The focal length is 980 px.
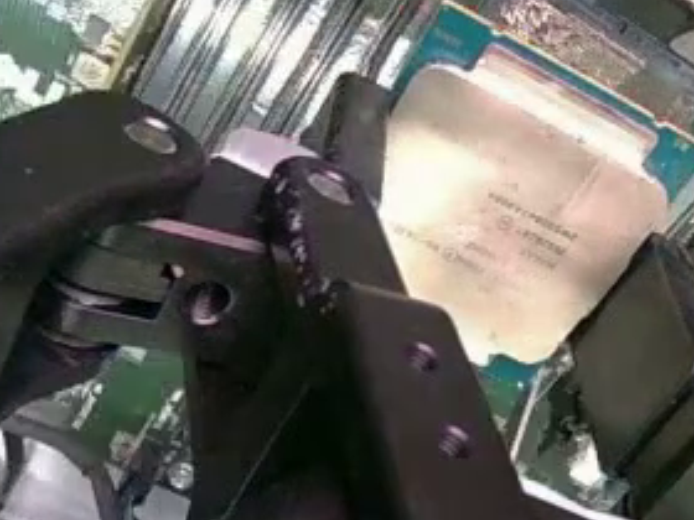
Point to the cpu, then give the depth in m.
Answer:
[516,209], 0.142 m

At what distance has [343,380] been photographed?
0.083 m

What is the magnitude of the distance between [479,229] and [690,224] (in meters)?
0.091

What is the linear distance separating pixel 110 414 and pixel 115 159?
0.175 metres

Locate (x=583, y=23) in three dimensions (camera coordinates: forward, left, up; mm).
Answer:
(189, -47, 46)

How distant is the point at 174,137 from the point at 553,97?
0.057 m

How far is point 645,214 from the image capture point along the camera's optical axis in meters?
0.141

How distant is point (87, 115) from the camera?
105mm

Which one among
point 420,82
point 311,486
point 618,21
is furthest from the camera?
point 618,21

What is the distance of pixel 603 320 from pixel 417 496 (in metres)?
0.086

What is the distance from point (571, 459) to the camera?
0.234 meters

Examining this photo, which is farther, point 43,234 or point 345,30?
point 345,30

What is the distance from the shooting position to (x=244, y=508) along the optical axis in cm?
7.5

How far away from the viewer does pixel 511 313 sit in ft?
0.492

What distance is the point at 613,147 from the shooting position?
138mm

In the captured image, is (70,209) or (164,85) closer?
(70,209)

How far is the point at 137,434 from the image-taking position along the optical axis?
26.6 cm

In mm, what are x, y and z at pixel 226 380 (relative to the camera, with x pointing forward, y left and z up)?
(109, 13, -13)
